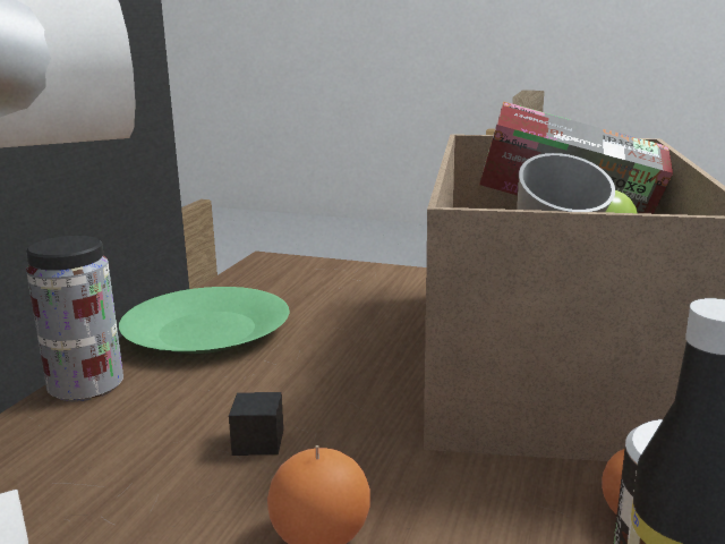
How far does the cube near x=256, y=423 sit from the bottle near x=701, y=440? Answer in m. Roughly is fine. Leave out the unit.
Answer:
0.39
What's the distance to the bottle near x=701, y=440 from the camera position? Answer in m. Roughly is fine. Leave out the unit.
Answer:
0.35
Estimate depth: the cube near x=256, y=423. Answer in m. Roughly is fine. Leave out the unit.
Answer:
0.64
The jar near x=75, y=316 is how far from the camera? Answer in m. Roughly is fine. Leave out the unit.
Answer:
0.72
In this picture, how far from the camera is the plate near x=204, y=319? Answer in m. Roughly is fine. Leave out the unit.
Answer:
0.94
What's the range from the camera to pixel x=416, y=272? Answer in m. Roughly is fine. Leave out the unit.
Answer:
1.10
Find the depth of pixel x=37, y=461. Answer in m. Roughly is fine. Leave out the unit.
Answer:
0.65
